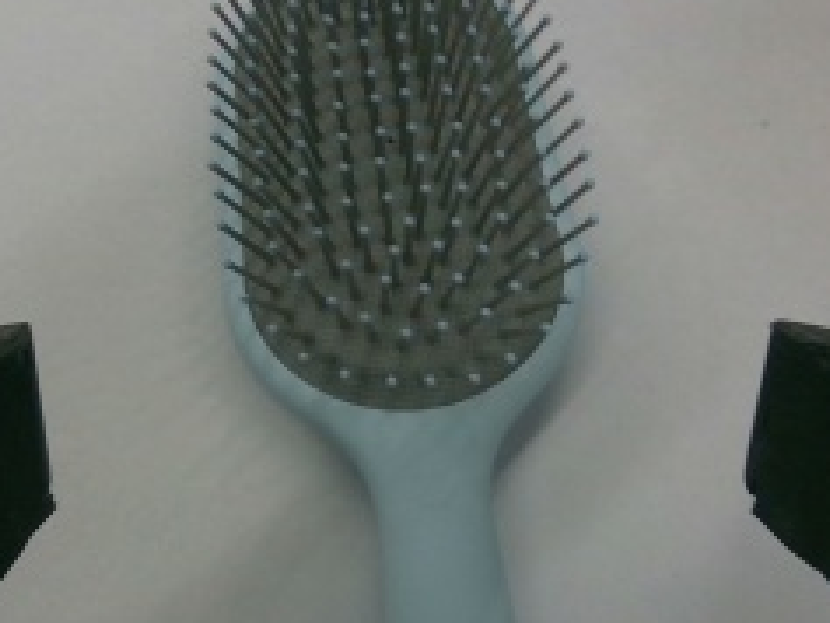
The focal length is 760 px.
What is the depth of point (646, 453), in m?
0.152
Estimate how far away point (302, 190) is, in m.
0.142
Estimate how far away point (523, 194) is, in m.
0.145
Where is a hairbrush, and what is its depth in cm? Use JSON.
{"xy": [393, 166], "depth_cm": 14.5}
